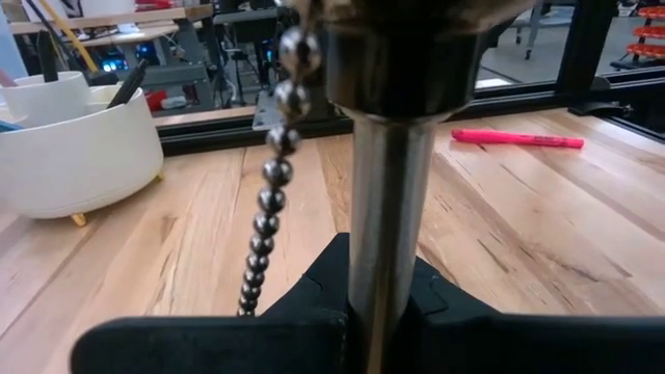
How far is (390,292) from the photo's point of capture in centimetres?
6.2

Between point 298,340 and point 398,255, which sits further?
point 398,255

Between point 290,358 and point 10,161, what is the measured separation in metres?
0.320

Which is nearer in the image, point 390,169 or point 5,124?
point 390,169

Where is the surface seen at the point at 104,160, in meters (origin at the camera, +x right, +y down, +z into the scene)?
(-0.192, -0.023, 0.277)

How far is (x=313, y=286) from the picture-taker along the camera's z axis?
68 millimetres

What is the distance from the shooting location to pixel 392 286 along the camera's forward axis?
61mm

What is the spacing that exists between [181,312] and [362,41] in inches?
8.46

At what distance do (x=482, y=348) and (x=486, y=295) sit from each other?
0.199 meters

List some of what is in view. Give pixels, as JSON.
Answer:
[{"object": "bead chain", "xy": [268, 197]}]

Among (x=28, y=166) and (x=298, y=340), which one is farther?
(x=28, y=166)

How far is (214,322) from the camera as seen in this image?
0.035 meters

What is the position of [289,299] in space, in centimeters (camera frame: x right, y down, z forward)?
(-0.9, 2.1, 6.3)

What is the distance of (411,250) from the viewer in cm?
6.1

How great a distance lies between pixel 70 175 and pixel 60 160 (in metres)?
0.013

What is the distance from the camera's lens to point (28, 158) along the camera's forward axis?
24.9 centimetres

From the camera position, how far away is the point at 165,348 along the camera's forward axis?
1.39 inches

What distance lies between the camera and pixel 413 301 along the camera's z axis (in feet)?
0.215
